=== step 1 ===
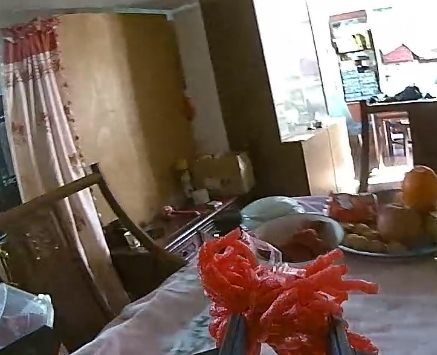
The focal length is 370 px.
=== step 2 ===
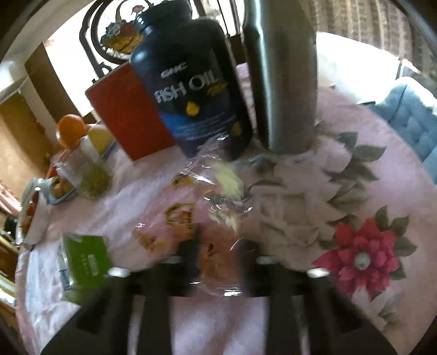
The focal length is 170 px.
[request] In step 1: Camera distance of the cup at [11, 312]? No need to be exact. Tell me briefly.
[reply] I'd estimate 0.2 m.
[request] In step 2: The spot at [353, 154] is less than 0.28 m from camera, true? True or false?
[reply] true
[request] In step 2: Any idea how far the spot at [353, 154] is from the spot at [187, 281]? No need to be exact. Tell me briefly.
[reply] roughly 0.2 m
